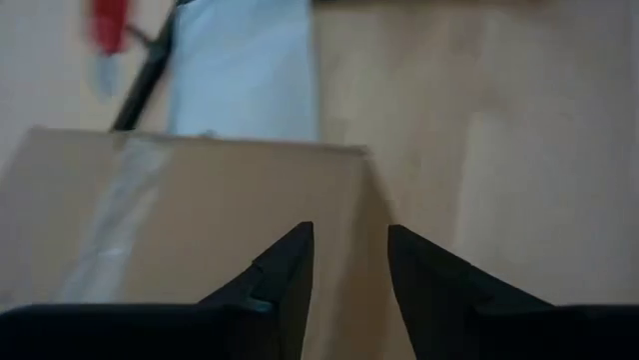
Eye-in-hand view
For the log: distance between the surface at (502,27) and the surface at (529,46)?
[a] 4.1 cm
[b] 33.4 cm
[c] 8.2 cm
[d] 16.5 cm
a

How far do you reckon the surface at (396,46) is from the surface at (213,90)?
[a] 26.5 cm
[b] 14.4 cm
a

Depth reading at the surface at (529,46)?
[a] 34.9 cm
[b] 23.0 cm
[c] 15.2 cm
[d] 53.0 cm
a

For my depth test, please say which of the surface at (162,127) and the surface at (448,296) is the farther object.
[a] the surface at (162,127)
[b] the surface at (448,296)
a

Which is nearer in depth, the surface at (213,90) or the surface at (396,46)?
[a] the surface at (396,46)
[b] the surface at (213,90)
a

What's the straight distance from the surface at (449,34) over to the surface at (162,127)?
[a] 41.5 cm
[b] 26.7 cm
a

